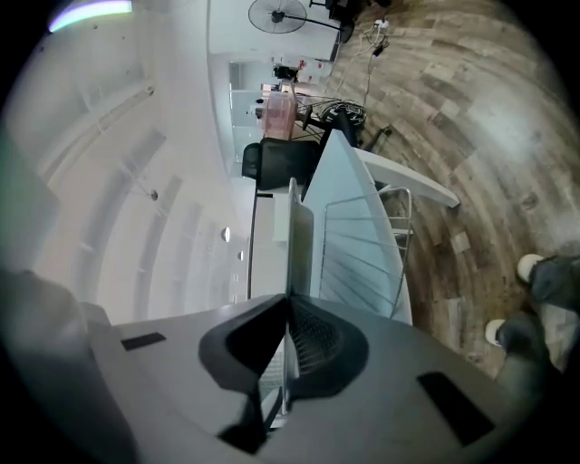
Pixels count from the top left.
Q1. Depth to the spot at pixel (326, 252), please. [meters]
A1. It's roughly 0.301 meters from the lens.

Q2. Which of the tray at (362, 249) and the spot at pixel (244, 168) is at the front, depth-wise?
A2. The tray at (362, 249) is in front.

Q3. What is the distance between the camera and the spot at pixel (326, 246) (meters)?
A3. The spot at pixel (326, 246) sits about 0.305 meters away.

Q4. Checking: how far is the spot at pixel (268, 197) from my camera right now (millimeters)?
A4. Close to 1141 millimeters.

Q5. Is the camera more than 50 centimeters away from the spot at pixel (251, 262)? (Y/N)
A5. Y

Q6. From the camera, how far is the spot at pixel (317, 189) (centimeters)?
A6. Somewhere near 37.6 centimeters.

